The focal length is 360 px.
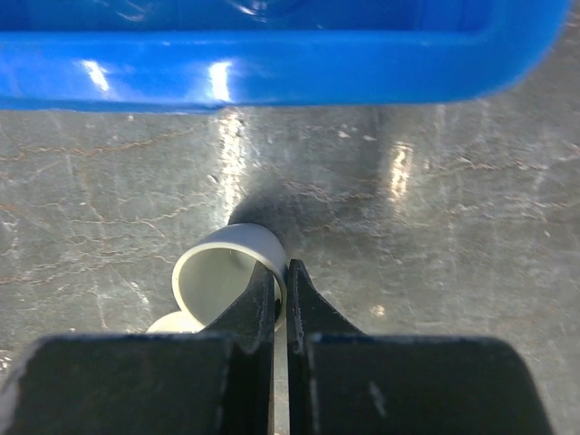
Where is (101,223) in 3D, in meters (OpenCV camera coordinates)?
(-0.095, 0.003, 0.179)

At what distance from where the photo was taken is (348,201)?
0.505ft

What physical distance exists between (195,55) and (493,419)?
66mm

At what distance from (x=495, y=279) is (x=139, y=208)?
0.551 ft

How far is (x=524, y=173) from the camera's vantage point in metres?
0.138

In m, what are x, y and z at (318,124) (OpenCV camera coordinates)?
(0.012, -0.038, 0.145)

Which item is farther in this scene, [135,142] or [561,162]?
[135,142]

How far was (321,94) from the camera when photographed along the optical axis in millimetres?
61

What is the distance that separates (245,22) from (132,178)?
0.087 meters

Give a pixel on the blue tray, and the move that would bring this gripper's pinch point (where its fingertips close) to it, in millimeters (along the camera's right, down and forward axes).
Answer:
(271,63), offset (-1, -47, -88)

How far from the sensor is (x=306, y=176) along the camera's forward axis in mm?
153

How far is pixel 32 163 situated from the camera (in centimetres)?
17.5

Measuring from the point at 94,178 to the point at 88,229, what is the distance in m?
0.029

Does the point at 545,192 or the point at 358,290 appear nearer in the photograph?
the point at 545,192

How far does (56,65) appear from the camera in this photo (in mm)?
68

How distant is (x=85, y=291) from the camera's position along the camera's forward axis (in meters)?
0.196

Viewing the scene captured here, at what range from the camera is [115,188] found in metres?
0.172
